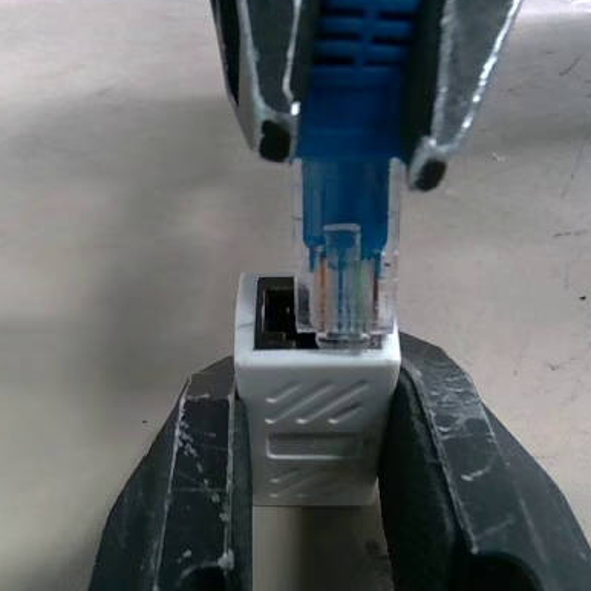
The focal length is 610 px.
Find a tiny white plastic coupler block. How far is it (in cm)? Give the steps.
Position in the image: (316, 401)
Opposite edges: (238, 389), (394, 389)
Apparent size = 394 - 238 = 156 px
True size ≈ 2.0 cm
Distance = focal length * true size / apparent size = 610 * 2.0 / 156 = 7.8 cm
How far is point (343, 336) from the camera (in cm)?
7.6
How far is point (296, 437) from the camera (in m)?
0.085
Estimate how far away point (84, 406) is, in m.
0.105
